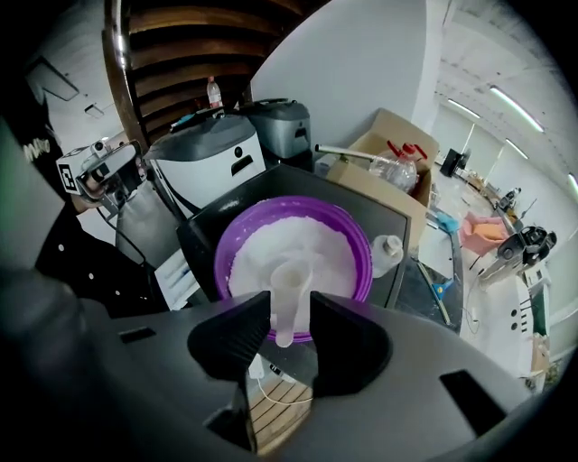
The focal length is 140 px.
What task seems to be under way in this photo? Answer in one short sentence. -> A gripper seems to be scooping white powder or grains from a basin.
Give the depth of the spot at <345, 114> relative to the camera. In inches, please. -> 37.2
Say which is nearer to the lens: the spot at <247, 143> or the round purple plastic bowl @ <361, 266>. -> round purple plastic bowl @ <361, 266>
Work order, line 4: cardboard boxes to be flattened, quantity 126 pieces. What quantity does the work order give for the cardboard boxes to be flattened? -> 126 pieces
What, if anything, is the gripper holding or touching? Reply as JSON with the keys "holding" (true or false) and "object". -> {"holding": true, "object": "white scoop"}
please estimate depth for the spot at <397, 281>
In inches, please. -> 9.8
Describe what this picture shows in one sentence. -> A wide-angle view from a gripper shows a white scoop over a purple basin of white powdery material on a dark surface, with a cardboard box, grey and white containers, and a cluttered workbench around it.
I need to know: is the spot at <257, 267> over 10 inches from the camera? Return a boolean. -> false
